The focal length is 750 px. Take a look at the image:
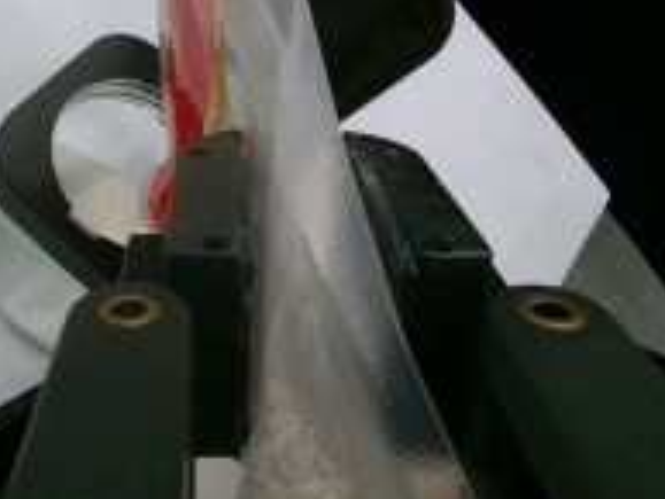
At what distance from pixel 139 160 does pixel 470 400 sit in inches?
10.03

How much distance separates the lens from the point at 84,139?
0.984 feet

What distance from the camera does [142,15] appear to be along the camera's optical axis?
336 mm

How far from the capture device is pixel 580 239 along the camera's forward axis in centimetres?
48.1

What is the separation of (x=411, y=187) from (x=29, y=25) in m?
0.259

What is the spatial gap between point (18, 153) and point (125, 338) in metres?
0.144

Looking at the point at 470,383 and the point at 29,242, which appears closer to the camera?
the point at 470,383

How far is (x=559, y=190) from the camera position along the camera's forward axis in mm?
484

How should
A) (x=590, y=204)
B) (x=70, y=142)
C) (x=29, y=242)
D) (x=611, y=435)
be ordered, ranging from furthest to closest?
(x=590, y=204)
(x=70, y=142)
(x=29, y=242)
(x=611, y=435)

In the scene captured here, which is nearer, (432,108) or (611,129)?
(432,108)

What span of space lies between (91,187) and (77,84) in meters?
0.091

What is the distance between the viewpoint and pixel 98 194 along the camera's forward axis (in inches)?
11.67

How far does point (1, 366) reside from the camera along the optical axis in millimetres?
253

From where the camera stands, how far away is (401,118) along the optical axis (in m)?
0.420

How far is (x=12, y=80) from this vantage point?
28.6 cm

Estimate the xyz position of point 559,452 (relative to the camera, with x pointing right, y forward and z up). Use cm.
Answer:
(1.8, 6.4, -1.6)

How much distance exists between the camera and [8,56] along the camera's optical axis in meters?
0.288

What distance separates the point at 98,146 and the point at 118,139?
0.42 inches

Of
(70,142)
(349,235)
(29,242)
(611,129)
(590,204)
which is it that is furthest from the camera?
(611,129)

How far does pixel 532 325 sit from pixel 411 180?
29 millimetres

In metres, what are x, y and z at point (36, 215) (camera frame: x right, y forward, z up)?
(-0.080, 0.193, 0.009)

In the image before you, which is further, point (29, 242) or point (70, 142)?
point (70, 142)

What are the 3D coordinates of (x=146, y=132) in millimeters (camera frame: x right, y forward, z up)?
(-82, 319, 52)
